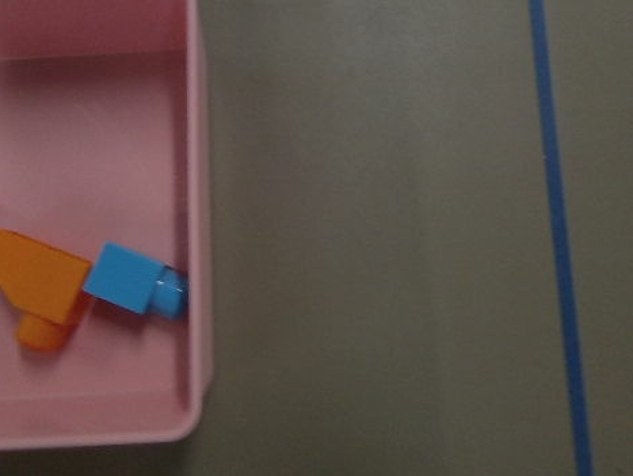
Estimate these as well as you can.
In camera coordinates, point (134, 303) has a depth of 14.7 in.
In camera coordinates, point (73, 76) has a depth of 16.0 in.
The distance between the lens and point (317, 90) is 16.3 in.
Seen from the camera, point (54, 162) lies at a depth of 15.7 in.
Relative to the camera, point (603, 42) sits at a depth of 16.7 in.
